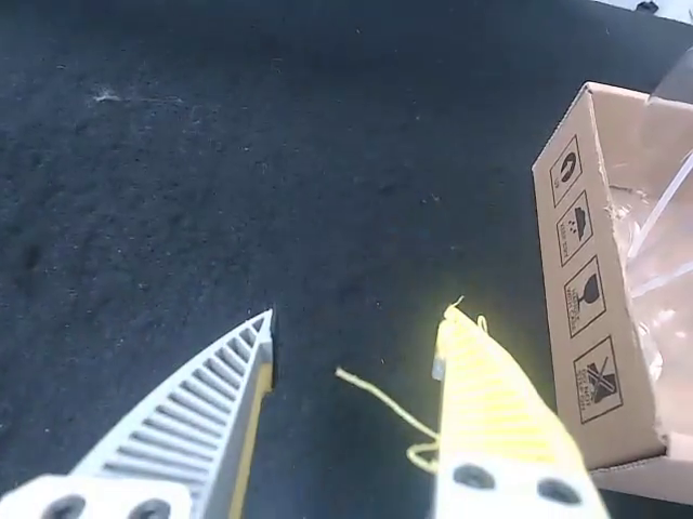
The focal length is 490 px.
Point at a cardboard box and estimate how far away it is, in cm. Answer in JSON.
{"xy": [619, 415], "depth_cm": 14.2}
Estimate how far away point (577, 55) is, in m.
0.313
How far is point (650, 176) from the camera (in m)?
0.226
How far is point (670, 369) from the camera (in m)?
0.192
